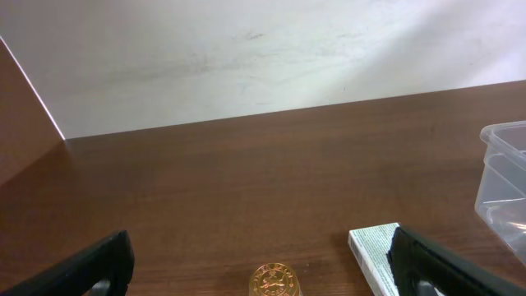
<question>Question for the scene: gripper goes 21 cm ahead in its facing direction — is the container @ column 501, row 197 still beyond it?</question>
<answer>no</answer>
<question>Relative to the gripper, how far over to the left or right is the container @ column 501, row 197?</question>
<answer>22.9 cm to the right</answer>
